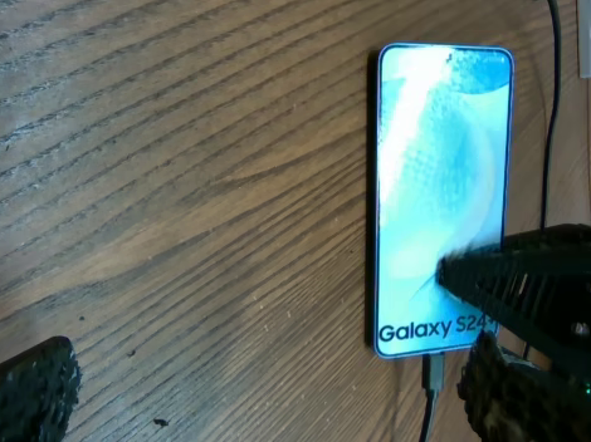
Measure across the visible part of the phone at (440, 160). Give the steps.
Real size ~ 16.0 cm
Opposite edges: (430, 352), (446, 46)
Size in the image = sqrt((446 - 430)**2 + (352 - 46)**2) = 306 px
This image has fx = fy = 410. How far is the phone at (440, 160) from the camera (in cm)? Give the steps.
Depth = focal length * real size / size in the image = 410 * 16.0 / 306 = 21.4 cm
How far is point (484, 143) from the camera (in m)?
0.21
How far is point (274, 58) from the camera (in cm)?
16.0
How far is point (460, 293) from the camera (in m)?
0.21
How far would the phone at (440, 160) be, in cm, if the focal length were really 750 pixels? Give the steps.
Depth = focal length * real size / size in the image = 750 * 16.0 / 306 = 39.2 cm
